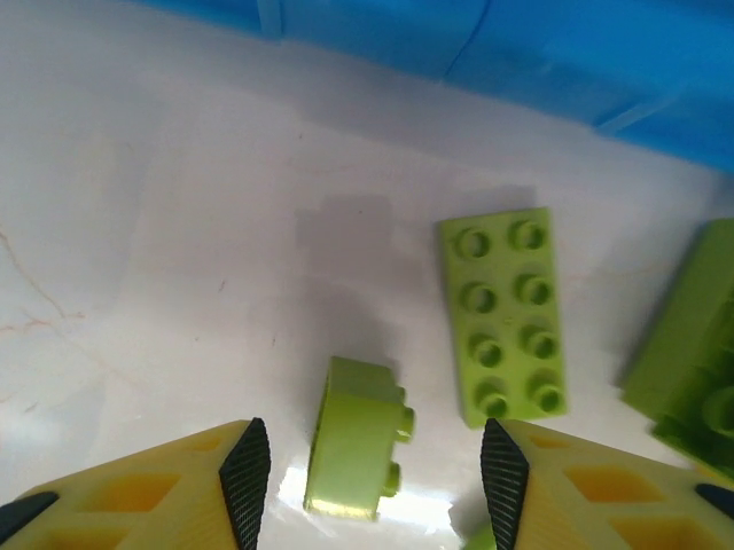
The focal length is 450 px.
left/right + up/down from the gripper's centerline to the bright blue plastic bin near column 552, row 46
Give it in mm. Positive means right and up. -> [33, 74]
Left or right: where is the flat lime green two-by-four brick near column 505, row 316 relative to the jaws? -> right
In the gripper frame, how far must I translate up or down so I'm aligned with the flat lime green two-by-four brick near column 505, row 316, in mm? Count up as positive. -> 3
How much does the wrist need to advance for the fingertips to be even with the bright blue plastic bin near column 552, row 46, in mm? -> 25
